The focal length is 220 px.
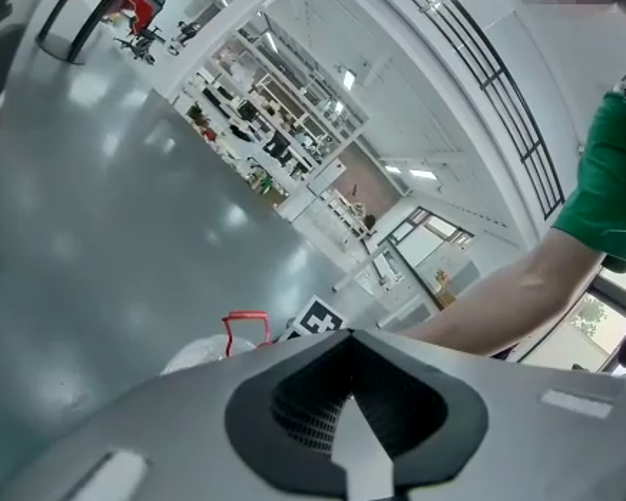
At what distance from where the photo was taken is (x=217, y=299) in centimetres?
105.5

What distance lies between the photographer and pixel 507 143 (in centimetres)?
186.3

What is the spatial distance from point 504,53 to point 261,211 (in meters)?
4.13

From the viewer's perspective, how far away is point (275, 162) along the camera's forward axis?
2700 mm

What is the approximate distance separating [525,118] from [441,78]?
1.68 meters

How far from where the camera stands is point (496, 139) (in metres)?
1.86

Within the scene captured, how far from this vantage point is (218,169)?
2.12m

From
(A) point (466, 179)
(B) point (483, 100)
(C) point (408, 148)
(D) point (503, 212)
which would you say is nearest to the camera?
(B) point (483, 100)

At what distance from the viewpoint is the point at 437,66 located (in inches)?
65.18

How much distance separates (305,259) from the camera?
2.29m

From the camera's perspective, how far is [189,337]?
2.634 ft

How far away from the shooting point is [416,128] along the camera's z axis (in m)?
3.45

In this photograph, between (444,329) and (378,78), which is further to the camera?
(378,78)

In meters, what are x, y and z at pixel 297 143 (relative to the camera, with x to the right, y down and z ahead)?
(-0.208, -1.225, 2.344)

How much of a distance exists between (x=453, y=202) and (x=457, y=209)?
22.7 centimetres

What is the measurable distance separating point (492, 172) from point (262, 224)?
285.1 cm

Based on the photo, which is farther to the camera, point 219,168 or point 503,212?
point 503,212

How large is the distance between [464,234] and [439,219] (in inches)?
51.35

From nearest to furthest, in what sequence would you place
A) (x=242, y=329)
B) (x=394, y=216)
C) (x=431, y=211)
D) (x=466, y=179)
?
(x=242, y=329)
(x=466, y=179)
(x=431, y=211)
(x=394, y=216)

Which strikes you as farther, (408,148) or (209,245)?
(408,148)

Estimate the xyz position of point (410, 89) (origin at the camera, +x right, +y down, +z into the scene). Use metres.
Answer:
(1.434, -2.489, 2.590)

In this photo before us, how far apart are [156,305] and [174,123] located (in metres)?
2.05

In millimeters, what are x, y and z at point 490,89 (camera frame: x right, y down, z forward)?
(2297, -2134, 1823)
